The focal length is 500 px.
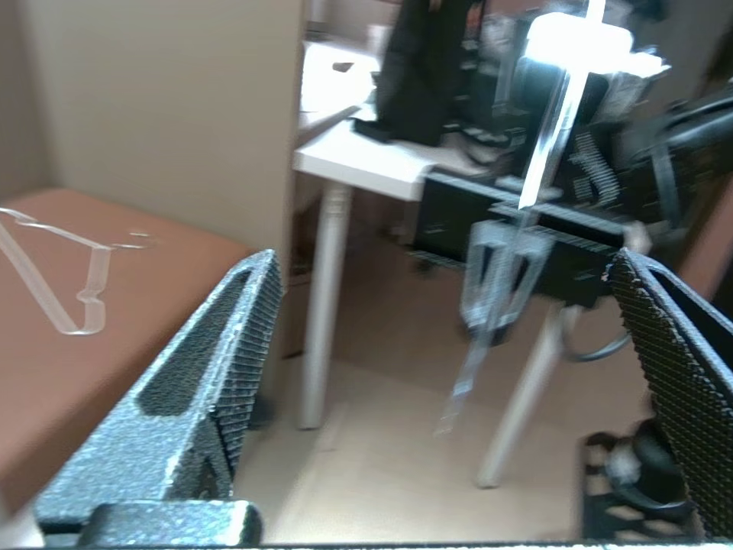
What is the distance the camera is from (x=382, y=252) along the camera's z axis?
6.613ft

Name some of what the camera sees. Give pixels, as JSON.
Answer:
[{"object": "clear clothes hanger", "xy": [46, 268]}, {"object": "sign", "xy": [550, 129]}]

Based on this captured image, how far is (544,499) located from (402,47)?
1078mm

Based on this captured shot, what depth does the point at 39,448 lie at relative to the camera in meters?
0.572

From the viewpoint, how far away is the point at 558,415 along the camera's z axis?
55.65 inches

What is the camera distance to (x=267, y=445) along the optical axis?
1203mm

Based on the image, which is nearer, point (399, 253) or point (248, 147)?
point (248, 147)

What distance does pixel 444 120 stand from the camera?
999 millimetres

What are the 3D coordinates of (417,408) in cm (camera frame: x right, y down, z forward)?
(14.2, 37.1, 135.6)

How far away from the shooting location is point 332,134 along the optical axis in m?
0.960

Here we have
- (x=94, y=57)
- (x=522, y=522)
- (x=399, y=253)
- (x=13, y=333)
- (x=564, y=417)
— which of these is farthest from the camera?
(x=399, y=253)

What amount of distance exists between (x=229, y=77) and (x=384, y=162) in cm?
29.0

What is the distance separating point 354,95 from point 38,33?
57.6cm

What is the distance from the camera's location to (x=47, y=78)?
0.924m

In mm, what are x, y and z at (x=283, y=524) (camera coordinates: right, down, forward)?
(-175, 531, 1052)

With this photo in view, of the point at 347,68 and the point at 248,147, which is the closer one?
the point at 248,147

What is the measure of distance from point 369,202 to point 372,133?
101.1 centimetres

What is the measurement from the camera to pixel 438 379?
4.796 feet
